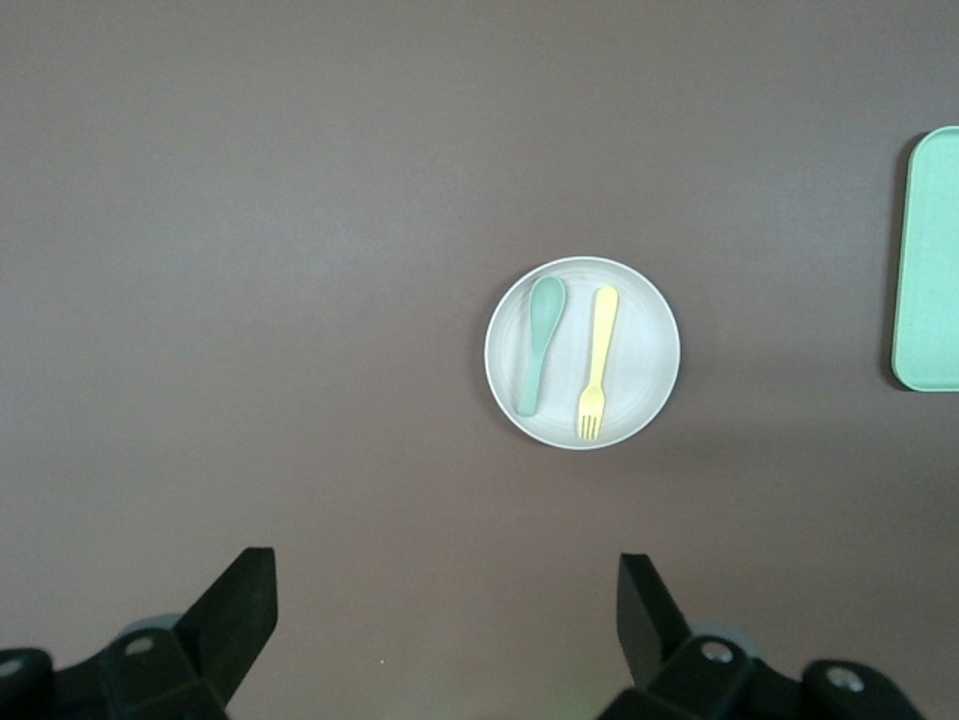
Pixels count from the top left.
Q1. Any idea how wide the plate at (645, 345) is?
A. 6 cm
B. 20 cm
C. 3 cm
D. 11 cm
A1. B

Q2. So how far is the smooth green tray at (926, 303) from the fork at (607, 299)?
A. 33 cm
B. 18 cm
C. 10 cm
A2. A

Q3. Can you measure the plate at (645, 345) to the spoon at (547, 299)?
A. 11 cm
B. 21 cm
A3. A

